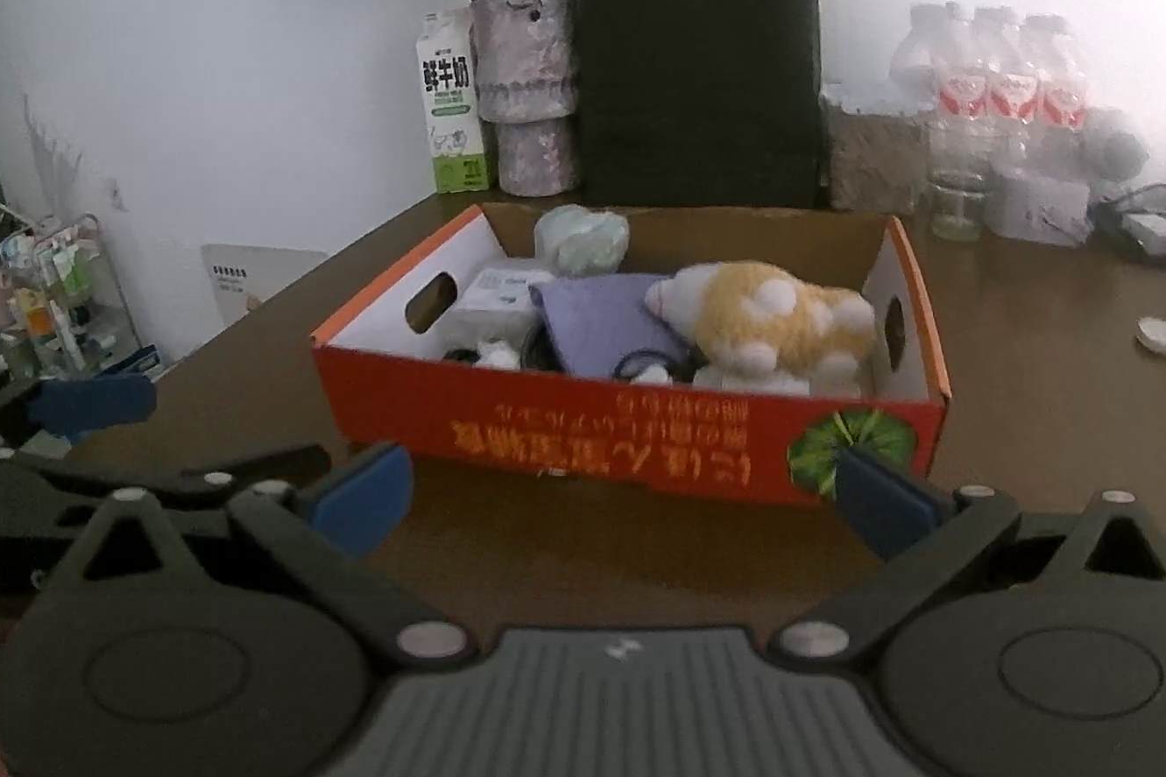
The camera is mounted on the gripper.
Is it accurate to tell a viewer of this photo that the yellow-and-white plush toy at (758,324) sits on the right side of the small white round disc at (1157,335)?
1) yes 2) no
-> 2
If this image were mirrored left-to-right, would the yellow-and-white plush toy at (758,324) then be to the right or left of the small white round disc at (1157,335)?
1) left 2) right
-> 2
